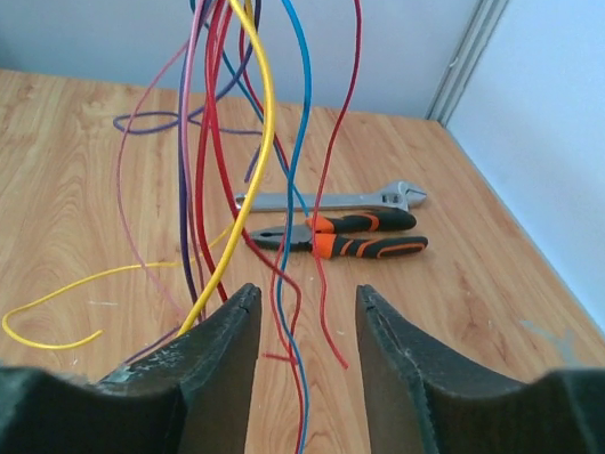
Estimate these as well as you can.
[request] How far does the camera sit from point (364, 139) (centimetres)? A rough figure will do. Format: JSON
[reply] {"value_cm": 67}
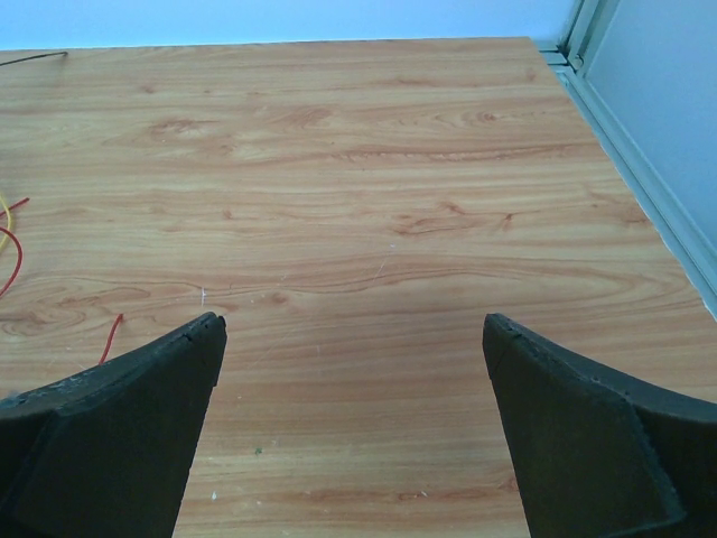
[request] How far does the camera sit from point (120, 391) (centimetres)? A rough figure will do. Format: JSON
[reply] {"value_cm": 9}
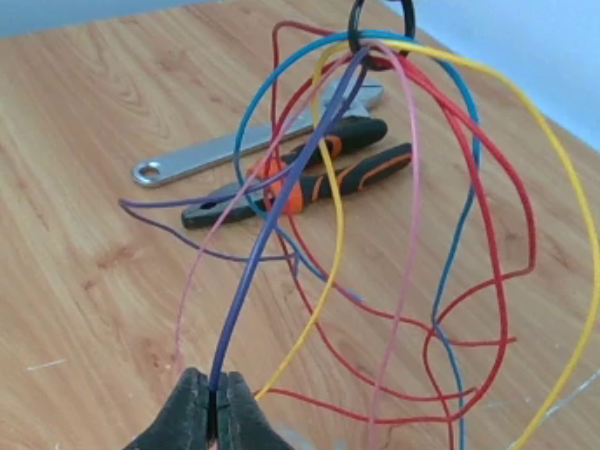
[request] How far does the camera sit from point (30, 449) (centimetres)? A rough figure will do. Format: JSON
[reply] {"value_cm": 33}
